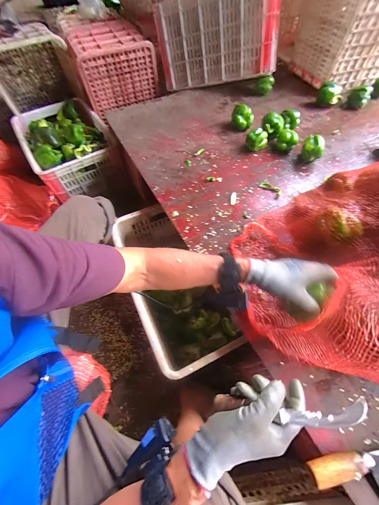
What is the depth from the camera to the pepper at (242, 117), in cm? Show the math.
Edges: (242, 103), (242, 131)
Actual size across the line of sight ≈ 10.9 cm
Size in the image = 131 - 103 = 28 px
Focal length ≈ 210 px
Depth = focal length · actual size / size in the image = 210 · 10.9 / 28 = 81.8 cm
